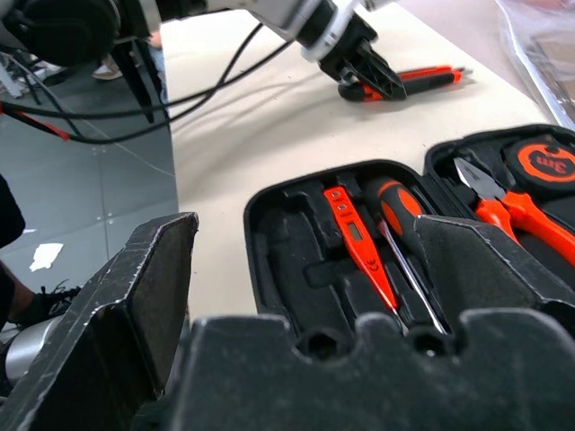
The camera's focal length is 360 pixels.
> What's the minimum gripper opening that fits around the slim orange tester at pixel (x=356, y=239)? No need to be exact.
2 cm.
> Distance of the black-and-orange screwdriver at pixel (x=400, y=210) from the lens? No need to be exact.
25 cm.
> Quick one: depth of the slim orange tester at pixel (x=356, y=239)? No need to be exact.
24 cm.
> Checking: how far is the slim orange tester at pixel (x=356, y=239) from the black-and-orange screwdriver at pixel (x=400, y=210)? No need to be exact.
4 cm.
